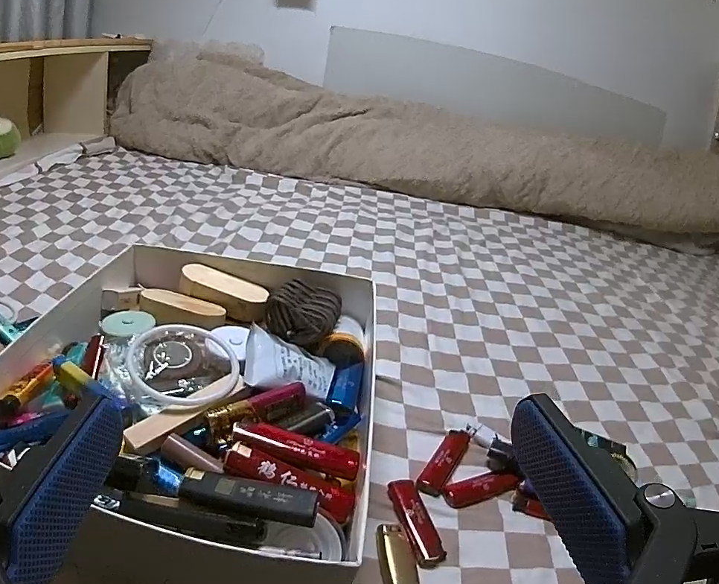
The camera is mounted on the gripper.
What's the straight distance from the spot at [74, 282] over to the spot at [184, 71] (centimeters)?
80.6

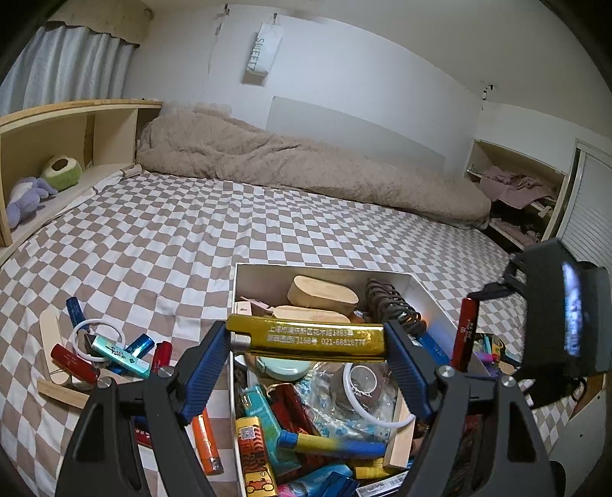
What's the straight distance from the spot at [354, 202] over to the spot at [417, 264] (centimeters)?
46.9

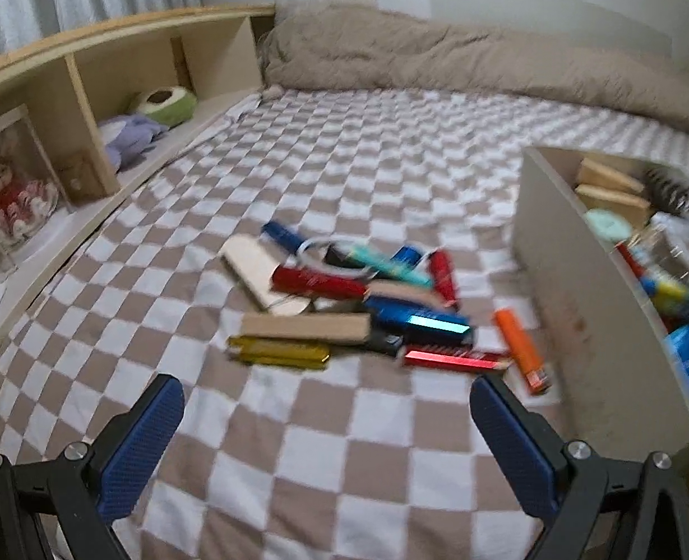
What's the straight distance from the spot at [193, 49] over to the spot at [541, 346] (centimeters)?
118.4

